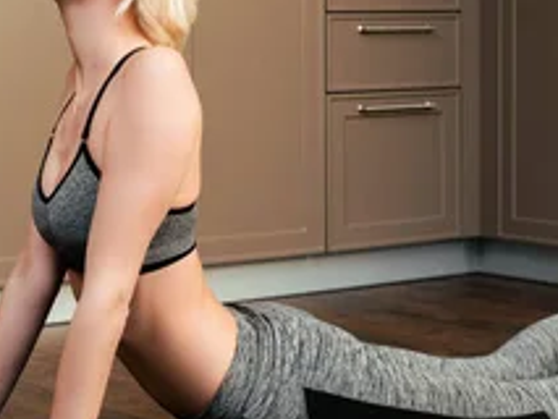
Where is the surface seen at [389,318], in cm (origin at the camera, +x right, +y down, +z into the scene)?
(25, 25, 446)

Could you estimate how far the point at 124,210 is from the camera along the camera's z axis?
94.4 inches

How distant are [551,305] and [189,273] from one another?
2254mm

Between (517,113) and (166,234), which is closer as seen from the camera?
(166,234)

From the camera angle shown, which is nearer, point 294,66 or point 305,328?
point 305,328

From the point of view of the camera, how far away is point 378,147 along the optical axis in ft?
16.3

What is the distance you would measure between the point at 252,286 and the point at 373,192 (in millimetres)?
415

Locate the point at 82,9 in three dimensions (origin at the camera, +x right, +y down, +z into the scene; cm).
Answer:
(-26, -26, 253)

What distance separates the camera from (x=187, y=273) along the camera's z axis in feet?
8.34

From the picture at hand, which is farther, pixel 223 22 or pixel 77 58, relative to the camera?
pixel 223 22

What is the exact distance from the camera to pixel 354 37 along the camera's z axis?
488 centimetres

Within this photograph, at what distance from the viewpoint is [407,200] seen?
5035 millimetres

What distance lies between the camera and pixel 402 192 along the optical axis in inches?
198

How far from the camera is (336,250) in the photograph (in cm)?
490

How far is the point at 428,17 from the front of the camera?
5.03 m

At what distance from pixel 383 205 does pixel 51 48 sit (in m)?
1.09

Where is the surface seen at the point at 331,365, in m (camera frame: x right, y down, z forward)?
(0.07, 0.21, 2.60)

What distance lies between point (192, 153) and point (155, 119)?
0.09 m

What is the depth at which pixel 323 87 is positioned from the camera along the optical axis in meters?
4.85

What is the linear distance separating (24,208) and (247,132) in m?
0.66

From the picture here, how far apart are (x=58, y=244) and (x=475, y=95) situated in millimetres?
2707
